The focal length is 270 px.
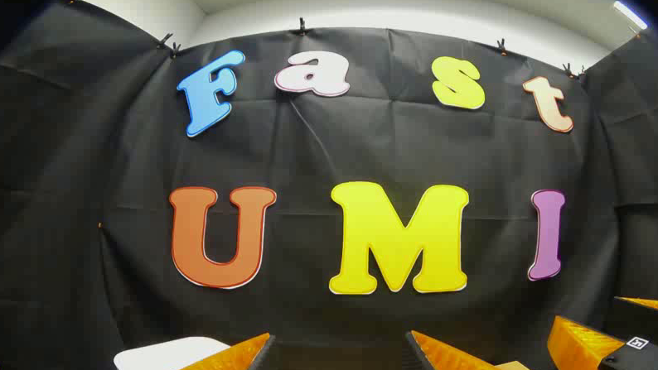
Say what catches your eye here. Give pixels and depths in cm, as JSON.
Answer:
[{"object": "white bin", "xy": [171, 357], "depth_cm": 25.9}]

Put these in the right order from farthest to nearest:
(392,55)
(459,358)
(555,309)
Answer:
(392,55)
(555,309)
(459,358)

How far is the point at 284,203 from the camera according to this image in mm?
613

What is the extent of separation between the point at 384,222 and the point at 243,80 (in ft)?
2.139

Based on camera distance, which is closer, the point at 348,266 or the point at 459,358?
the point at 459,358

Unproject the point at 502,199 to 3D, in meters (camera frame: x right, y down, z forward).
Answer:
(0.456, 0.024, 0.593)

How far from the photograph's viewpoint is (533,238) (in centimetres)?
53.6

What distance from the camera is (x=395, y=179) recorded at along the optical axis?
618mm

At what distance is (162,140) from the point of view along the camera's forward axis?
705 mm

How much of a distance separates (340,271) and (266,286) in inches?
7.02

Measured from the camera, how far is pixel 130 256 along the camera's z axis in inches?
23.20

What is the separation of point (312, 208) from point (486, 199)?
1.451 feet

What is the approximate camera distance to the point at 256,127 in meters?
0.696

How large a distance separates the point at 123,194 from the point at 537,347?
1.373 metres

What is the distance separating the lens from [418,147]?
64.7 cm

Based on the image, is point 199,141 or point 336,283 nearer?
point 336,283

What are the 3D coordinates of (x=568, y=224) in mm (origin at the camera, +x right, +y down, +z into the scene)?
(689, 91, 529)

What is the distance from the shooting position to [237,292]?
0.554m
